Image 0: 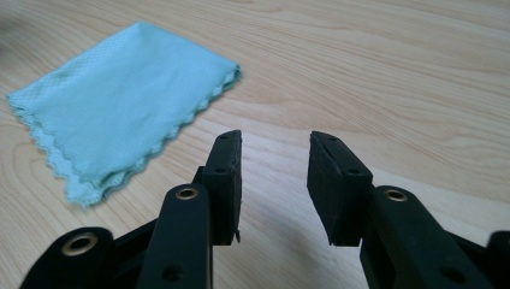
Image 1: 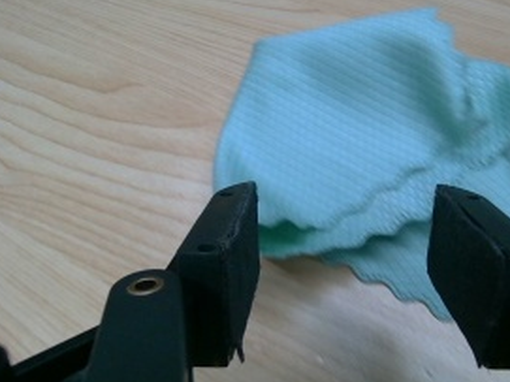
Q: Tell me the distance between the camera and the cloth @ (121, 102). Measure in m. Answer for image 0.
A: 0.185 meters
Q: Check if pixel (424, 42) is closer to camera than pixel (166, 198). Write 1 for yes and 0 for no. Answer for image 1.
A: 1
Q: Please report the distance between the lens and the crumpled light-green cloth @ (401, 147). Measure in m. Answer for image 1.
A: 0.144 meters
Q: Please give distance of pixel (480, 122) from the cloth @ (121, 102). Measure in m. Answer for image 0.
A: 0.232 meters
